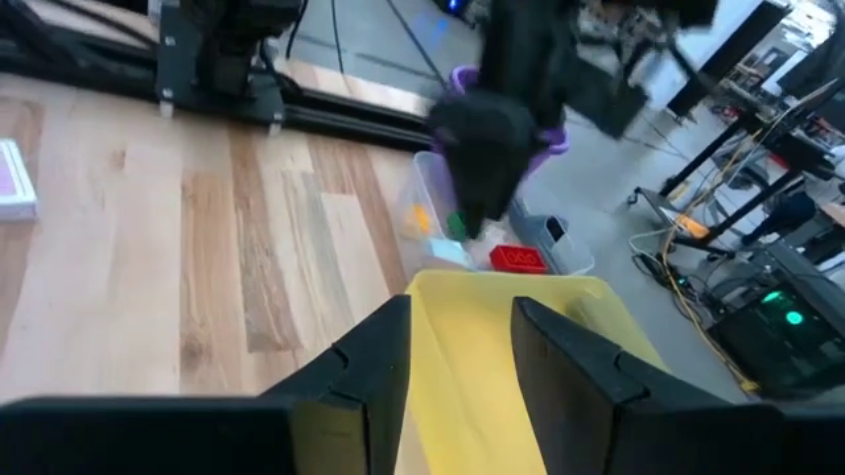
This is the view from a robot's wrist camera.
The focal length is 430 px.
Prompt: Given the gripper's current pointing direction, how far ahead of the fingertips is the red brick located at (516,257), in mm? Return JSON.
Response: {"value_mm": 363}

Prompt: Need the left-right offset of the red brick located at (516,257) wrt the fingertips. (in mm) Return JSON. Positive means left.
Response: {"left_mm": -97}

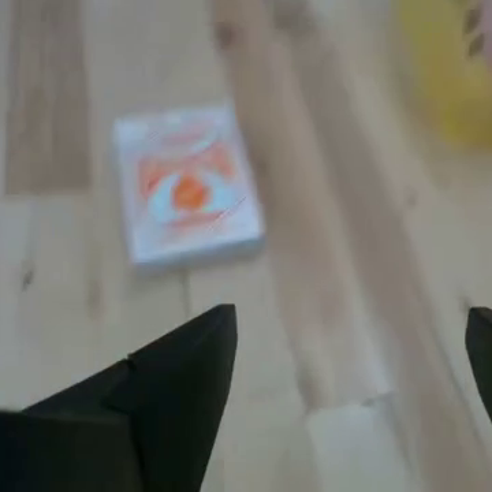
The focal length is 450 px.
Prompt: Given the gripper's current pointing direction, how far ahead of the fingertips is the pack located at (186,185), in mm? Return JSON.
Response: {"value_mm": 154}

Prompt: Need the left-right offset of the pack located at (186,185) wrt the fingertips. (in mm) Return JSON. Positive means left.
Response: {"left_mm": 82}

